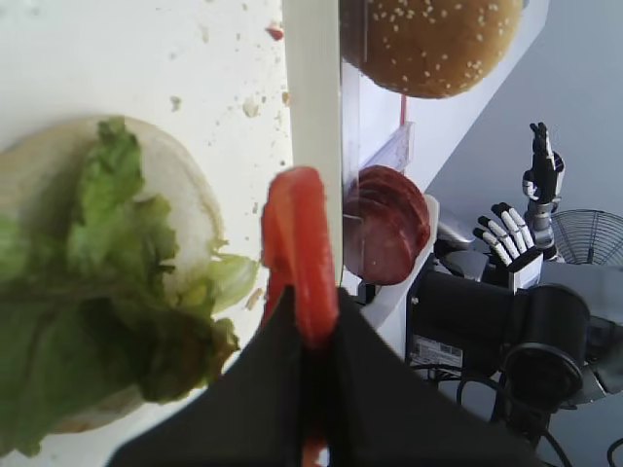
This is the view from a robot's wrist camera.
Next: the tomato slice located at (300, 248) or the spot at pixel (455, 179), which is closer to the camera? the tomato slice located at (300, 248)
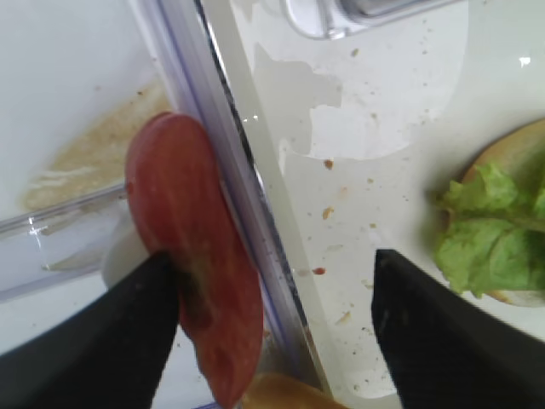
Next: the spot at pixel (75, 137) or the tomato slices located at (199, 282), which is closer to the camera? the tomato slices located at (199, 282)
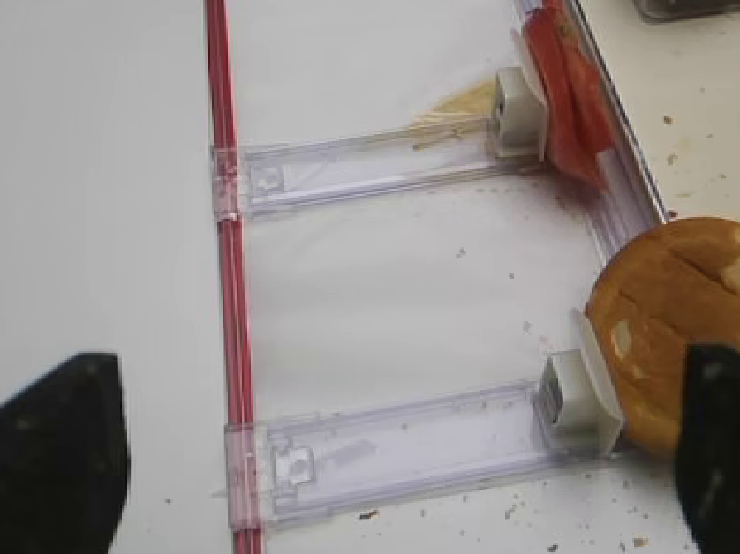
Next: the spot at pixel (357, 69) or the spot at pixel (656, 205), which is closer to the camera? the spot at pixel (656, 205)
